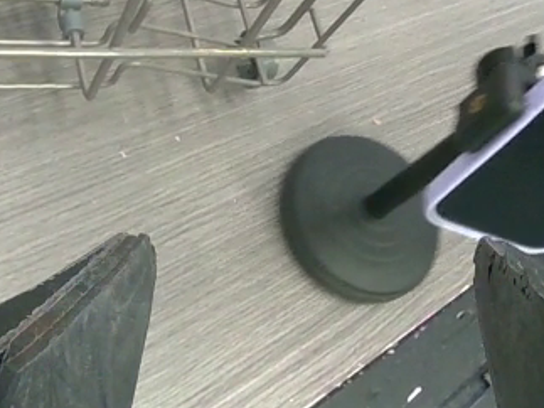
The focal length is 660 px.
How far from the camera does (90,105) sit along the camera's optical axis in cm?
37.8

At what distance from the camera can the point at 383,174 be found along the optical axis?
0.432 metres

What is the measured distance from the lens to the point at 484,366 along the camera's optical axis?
17.36 inches

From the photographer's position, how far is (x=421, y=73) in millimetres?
509

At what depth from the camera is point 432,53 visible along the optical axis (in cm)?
52.3

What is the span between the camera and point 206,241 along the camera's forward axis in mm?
383

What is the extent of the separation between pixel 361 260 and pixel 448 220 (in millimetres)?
110

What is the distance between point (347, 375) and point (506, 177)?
0.568 ft

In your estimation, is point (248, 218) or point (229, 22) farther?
point (229, 22)

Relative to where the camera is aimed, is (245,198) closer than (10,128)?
No

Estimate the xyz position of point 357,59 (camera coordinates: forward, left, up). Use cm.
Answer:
(48.3, -6.4, 10.7)

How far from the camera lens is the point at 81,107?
0.376m

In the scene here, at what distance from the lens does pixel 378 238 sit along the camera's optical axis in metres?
0.412

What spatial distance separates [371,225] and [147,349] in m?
0.153

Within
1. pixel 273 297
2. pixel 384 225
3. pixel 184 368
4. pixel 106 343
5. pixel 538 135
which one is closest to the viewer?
pixel 106 343

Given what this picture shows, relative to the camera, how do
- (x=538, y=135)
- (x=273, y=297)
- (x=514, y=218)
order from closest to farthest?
(x=538, y=135), (x=514, y=218), (x=273, y=297)

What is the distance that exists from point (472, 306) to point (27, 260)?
0.945 feet

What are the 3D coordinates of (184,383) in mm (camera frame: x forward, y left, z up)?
(352, 44, -93)

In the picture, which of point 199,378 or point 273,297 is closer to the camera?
point 199,378

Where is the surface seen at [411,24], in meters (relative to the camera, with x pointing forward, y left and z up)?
(0.522, -0.114, 0.145)

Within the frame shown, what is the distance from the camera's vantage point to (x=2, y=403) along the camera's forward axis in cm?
8.3

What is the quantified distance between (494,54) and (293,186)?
174 mm

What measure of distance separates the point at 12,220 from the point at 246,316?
133mm
